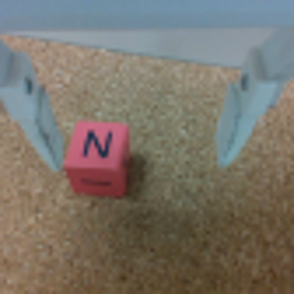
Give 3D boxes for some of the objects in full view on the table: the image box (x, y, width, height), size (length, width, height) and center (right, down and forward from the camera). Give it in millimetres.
1. red letter cube: [63, 122, 67, 74], [36, 36, 35], [-30, 9, 243] mm

